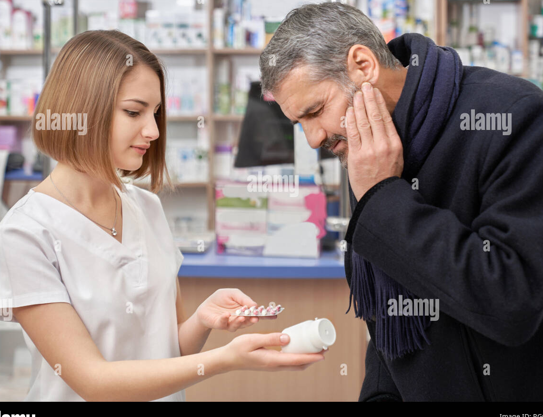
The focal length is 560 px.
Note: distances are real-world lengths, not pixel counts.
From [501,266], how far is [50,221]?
880 millimetres

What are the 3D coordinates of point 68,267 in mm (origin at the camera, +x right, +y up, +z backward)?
(-428, -124, -1193)

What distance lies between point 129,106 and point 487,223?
2.55 feet

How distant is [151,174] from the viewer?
4.76ft

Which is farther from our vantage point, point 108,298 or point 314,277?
point 314,277

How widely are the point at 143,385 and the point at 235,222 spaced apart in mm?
1240

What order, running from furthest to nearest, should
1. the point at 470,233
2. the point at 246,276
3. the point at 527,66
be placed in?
the point at 527,66 → the point at 246,276 → the point at 470,233

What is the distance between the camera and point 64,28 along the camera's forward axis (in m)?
4.76

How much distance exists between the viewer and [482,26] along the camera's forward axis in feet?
15.4

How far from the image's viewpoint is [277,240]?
2.29 m

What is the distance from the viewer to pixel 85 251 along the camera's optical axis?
122 cm

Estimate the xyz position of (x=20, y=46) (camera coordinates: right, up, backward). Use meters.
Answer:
(-2.14, 1.38, -4.82)

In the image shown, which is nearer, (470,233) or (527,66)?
(470,233)

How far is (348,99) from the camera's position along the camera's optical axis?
3.73 feet

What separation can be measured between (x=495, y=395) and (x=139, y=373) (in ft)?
2.25

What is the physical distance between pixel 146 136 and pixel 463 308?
2.49 feet

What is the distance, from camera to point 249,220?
7.55 ft

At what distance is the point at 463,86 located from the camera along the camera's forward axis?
1.11m

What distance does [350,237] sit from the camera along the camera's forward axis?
1.05 metres

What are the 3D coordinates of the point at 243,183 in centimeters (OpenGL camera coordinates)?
(-12, 10, -238)

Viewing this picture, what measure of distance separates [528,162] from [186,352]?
918 mm
